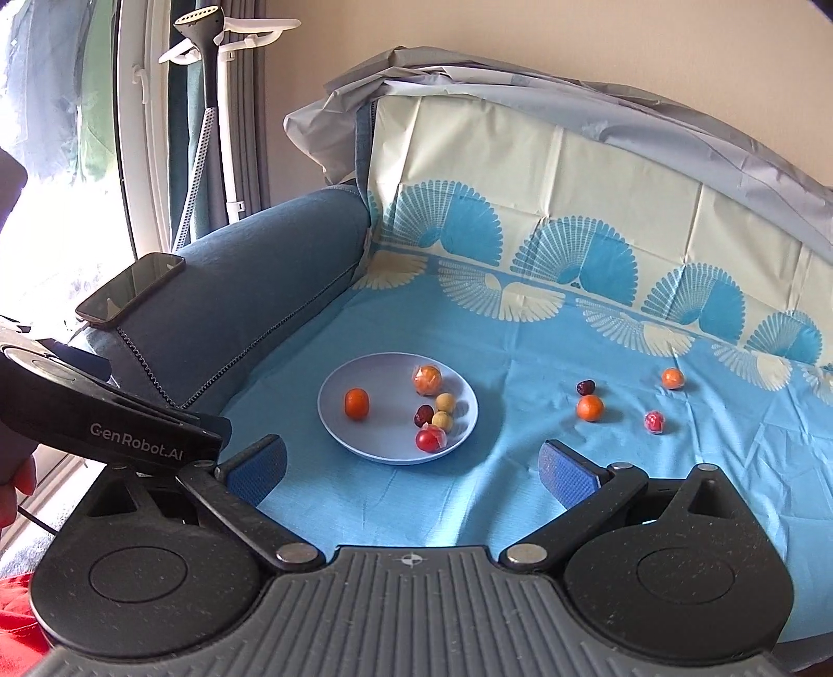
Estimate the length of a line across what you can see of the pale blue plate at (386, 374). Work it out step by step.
Physical size: about 19.1 cm
Opposite edges: (316, 404), (478, 413)
Apparent size = sqrt((478 - 316)^2 + (413 - 404)^2) = 162 px
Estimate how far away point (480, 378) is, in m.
0.538
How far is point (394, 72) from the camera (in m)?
0.667
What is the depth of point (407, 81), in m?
0.672
